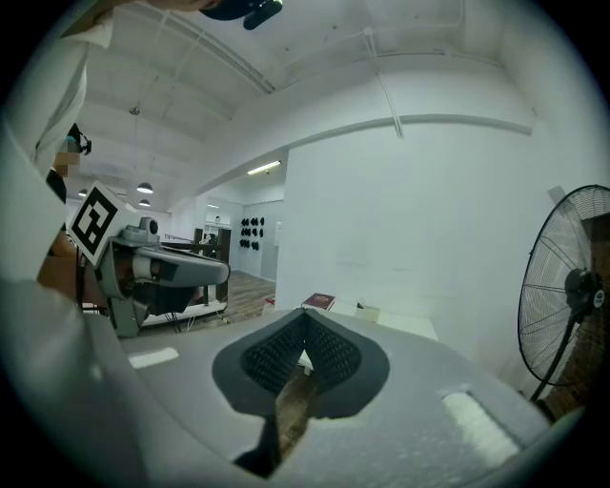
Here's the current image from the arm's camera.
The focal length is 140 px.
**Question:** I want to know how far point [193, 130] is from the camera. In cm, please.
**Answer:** 232 centimeters

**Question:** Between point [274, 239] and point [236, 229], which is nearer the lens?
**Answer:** Point [274, 239]

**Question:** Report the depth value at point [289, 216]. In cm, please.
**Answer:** 119 centimeters

